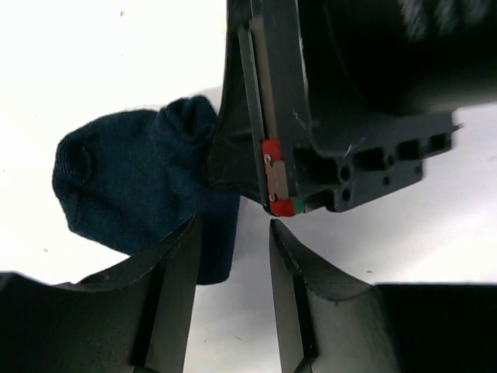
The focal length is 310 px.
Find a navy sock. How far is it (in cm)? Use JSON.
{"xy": [128, 182], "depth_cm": 15.8}
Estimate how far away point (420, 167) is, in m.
0.100
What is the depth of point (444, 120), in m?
0.097
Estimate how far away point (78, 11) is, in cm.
16.9
